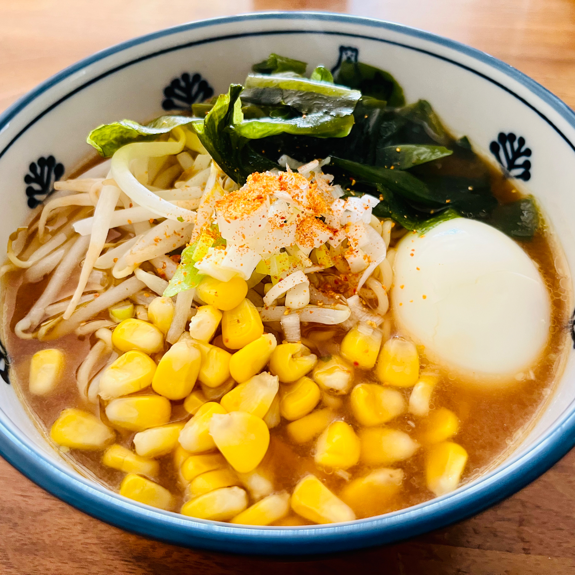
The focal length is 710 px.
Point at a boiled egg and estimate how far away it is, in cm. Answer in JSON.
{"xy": [471, 301], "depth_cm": 19.3}
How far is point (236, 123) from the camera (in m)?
0.20
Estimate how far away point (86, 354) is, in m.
0.19
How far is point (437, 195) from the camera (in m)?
0.22
